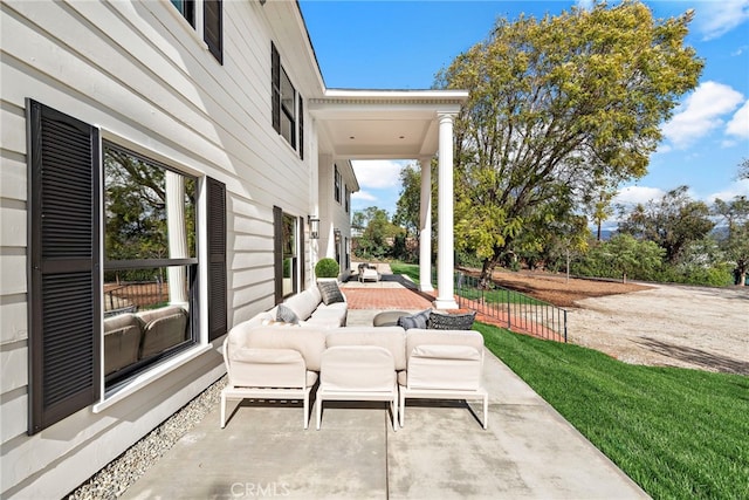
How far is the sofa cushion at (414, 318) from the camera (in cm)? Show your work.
Endpoints: (397, 324), (429, 316)
True size ~ 38.3 cm
Size in pixels = sqrt((429 - 397)**2 + (324 - 316)**2) = 33 px
Focal length ~ 310 px
Depth = focal length * true size / size in pixels = 310 * 38.3 / 33 = 359.8 cm
